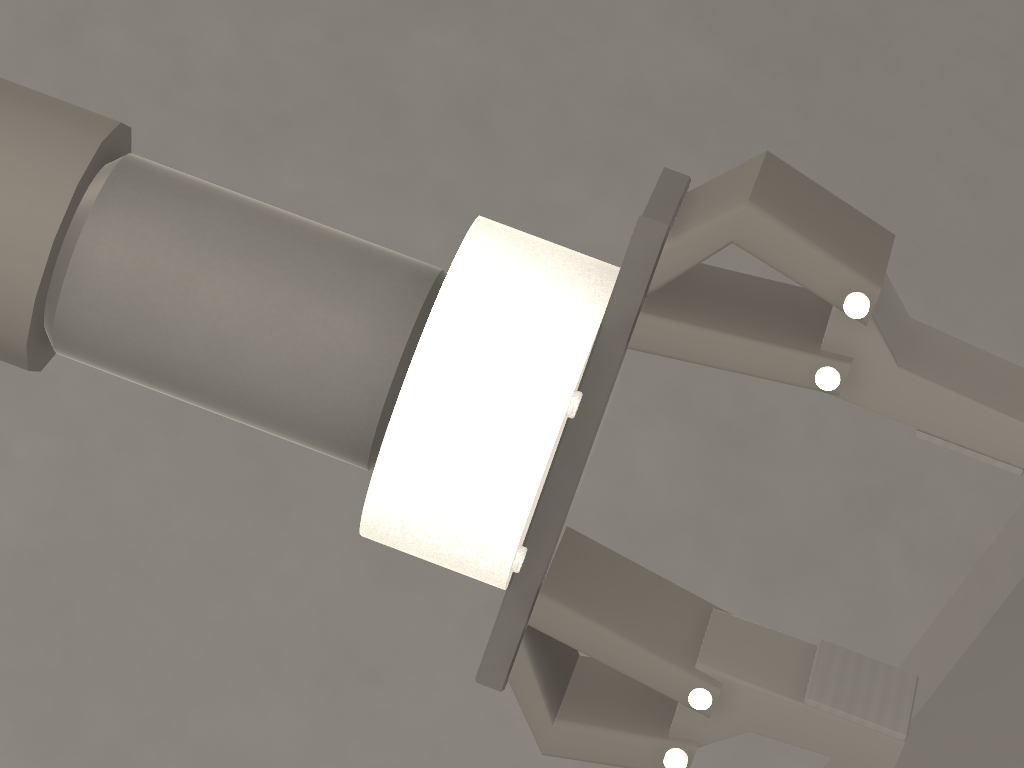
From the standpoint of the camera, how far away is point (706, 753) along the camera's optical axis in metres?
1.846

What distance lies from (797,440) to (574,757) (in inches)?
55.10

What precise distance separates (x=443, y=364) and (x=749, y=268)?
59.54 inches

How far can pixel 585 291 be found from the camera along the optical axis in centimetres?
56.7

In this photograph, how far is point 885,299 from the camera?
1.850 ft

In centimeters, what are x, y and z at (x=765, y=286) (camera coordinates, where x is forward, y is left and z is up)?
(57.7, -4.7, 1.8)

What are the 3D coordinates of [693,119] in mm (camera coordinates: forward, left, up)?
(2117, -122, 178)

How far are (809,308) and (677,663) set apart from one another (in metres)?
0.072

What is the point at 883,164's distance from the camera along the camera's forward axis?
2139 millimetres

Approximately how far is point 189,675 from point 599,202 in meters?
0.459

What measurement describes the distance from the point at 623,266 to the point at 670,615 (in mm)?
79

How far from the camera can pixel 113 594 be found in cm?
180.3

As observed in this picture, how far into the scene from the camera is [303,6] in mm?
2083

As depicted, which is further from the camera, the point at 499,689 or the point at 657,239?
the point at 499,689

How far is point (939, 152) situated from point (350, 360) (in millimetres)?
1628

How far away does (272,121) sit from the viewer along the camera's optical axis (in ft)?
6.638

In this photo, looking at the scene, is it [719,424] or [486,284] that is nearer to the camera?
[486,284]

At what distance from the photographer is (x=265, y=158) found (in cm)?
200.5

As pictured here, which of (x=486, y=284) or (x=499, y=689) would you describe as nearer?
(x=486, y=284)

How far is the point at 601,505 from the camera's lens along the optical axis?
1924 mm

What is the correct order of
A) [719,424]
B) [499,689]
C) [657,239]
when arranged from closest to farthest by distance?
[657,239]
[499,689]
[719,424]

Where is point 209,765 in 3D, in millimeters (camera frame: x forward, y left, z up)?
(1759, 169, -213)

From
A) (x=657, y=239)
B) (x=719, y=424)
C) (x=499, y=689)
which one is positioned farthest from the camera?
(x=719, y=424)
